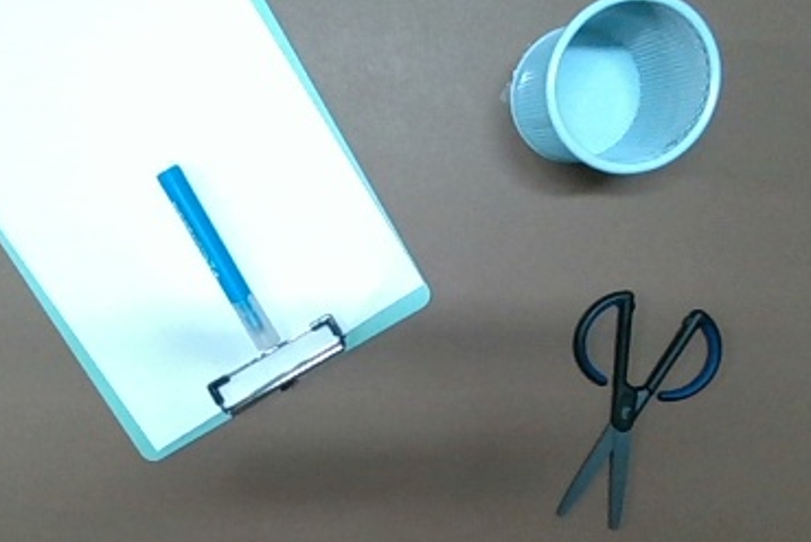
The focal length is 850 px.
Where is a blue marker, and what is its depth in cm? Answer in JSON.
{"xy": [180, 194], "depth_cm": 52.3}
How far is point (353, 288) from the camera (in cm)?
55.0
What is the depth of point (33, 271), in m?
0.548
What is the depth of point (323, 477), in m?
0.581
